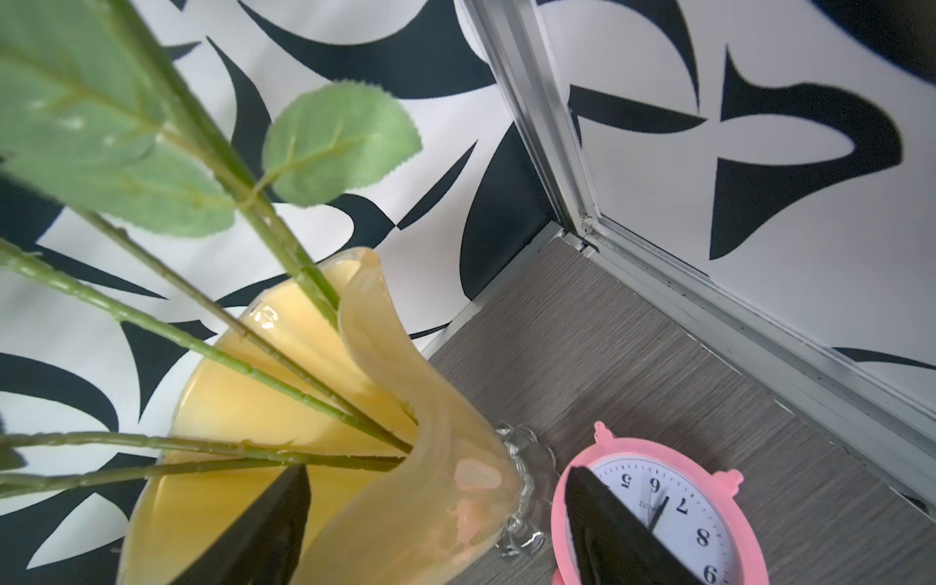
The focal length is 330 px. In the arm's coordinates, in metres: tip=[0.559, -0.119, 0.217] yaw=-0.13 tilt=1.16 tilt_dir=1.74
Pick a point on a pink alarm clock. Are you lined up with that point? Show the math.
Pink alarm clock: pixel (648, 474)
Spot straight below the gripper: (611, 516)
Offset right in the picture ≈ 0.034 m
Offset up in the picture ≈ 0.020 m
Picture right, in the arm's axes = (cos(yaw), sin(yaw)) = (cos(-0.13), sin(-0.13)) = (0.992, -0.130)
Picture up, in the arm's axes = (-sin(yaw), cos(yaw)) = (0.130, 0.992)
Move = offset right * picture right + offset up * picture up = 0.034 * (0.992, -0.130) + 0.020 * (0.130, 0.992) = (0.036, 0.015) m
Target = tip + move = (0.559, -0.119) + (0.036, 0.015) = (0.595, -0.104) m
Distance to move = sqrt(0.036^2 + 0.015^2) = 0.039 m
Lined up (within 0.02 m)? 0.039 >= 0.02, so no
